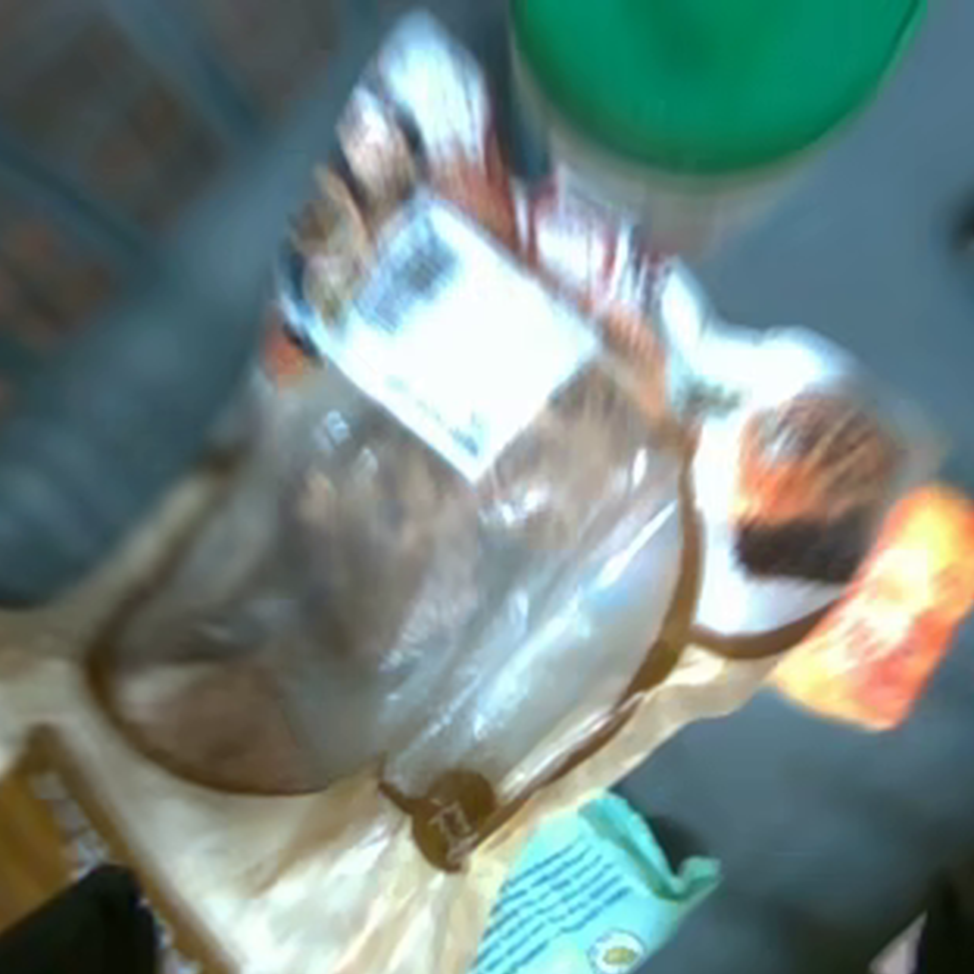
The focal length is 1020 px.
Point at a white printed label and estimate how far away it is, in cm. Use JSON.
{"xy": [460, 344], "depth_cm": 21.6}
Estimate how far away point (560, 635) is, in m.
0.216
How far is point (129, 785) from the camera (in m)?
0.212
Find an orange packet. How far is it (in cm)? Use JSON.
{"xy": [856, 672], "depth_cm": 21.6}
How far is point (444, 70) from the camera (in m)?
0.218
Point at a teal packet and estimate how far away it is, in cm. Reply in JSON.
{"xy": [597, 900], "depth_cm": 22.3}
